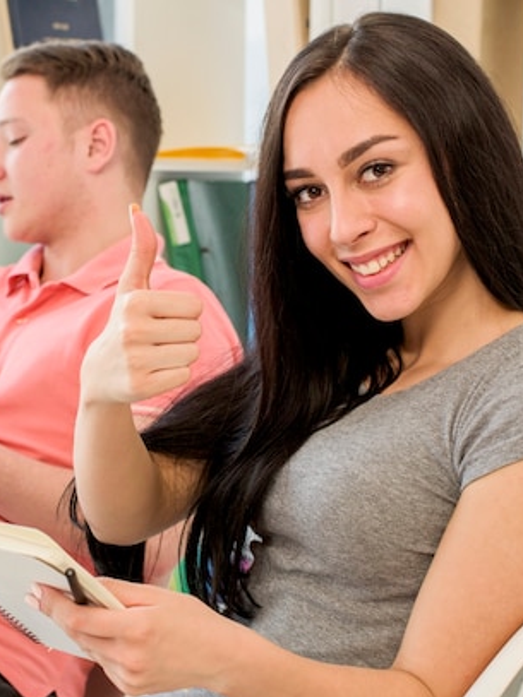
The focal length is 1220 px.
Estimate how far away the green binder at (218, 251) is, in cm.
234.8
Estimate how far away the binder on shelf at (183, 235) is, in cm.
237.1
